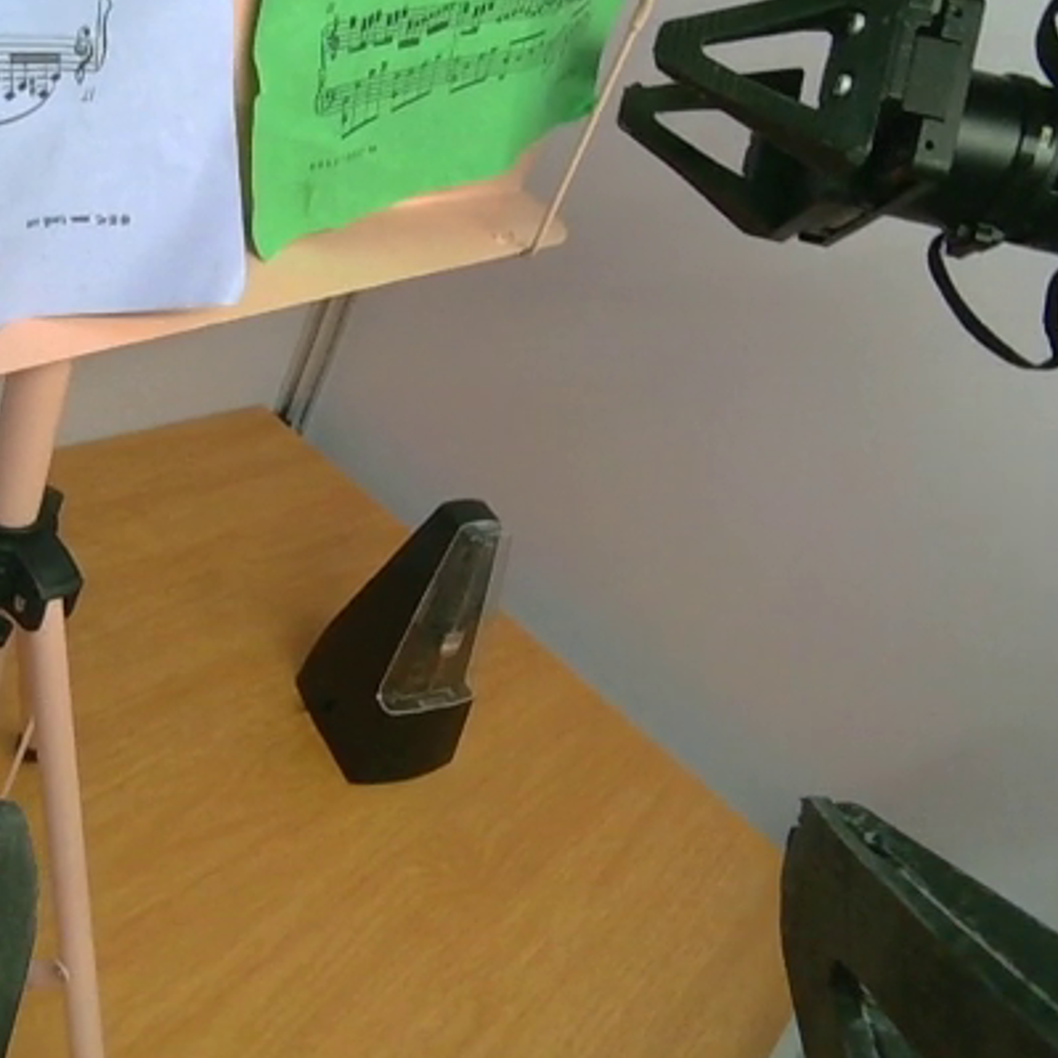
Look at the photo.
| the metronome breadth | 10.7 cm |
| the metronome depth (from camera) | 68.2 cm |
